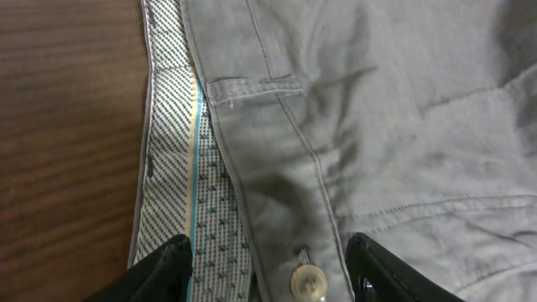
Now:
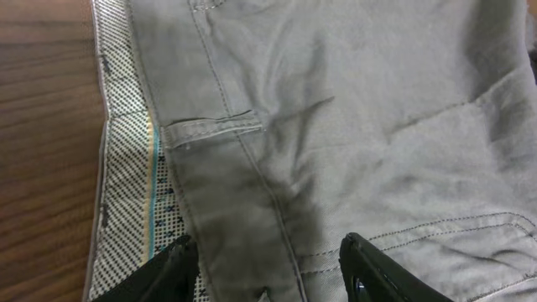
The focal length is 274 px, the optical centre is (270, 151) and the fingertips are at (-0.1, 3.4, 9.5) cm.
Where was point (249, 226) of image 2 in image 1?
[293, 185]
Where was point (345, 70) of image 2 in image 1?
[385, 41]
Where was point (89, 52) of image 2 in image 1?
[134, 4]
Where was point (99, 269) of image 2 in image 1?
[146, 216]
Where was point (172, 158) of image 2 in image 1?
[216, 114]
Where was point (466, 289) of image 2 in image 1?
[487, 264]
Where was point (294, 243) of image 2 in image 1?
[335, 205]
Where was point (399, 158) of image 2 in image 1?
[431, 135]
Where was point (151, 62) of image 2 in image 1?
[197, 17]
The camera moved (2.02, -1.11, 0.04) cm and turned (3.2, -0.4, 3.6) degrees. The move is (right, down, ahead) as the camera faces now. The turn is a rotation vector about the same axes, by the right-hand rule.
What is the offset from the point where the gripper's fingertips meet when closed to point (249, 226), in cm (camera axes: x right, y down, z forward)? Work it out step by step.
Match in image 1: (293, 185)
Lens distortion: small
Without the rotation = (293, 185) rotated by (-3.2, 0.4, -3.6) degrees = (298, 199)
Disparity in x = 298 - 249 = 49 px
Pixels from centre = 298 - 270 = 28 px
Depth = (focal length * move right - pixels from centre * move ahead) / disparity = (274 * 2.02 - 28 * 0.04) / 49 = (553.48 - 1.12) / 49 = 552.36 / 49 = 11.3 cm
Right of the camera = (x - centre x) * depth / focal length = (249 - 270) * 11.3 / 274 = -0.9 cm
Down from the camera = (y - centre y) * depth / focal length = (226 - 151) * 11.3 / 274 = 3.1 cm
Offset = (right, down, depth) - fingertips = (-0.9, 3.1, 11.3) - (-0.1, 3.4, 9.5) = (-0.8, -0.3, 1.8) cm
Between the fingers? no
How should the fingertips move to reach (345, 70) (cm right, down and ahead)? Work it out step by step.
Match in image 1: (385, 41)
Lens distortion: small
Without the rotation = (385, 41) rotated by (-3.2, 0.4, -3.6) degrees = (378, 51)
Disparity in x = 378 - 345 = 33 px
Pixels from centre = 378 - 270 = 108 px
Depth = (focal length * move right - pixels from centre * move ahead) / disparity = (274 * 2.02 - 108 * 0.04) / 33 = (553.48 - 4.32) / 33 = 549.16 / 33 = 16.6 cm
Right of the camera = (x - centre x) * depth / focal length = (345 - 270) * 16.6 / 274 = 4.5 cm
Down from the camera = (y - centre y) * depth / focal length = (70 - 151) * 16.6 / 274 = -4.9 cm
Offset = (right, down, depth) - fingertips = (4.5, -4.9, 16.6) - (-0.1, 3.4, 9.5) = (4.6, -8.3, 7.1) cm
Between the fingers? no
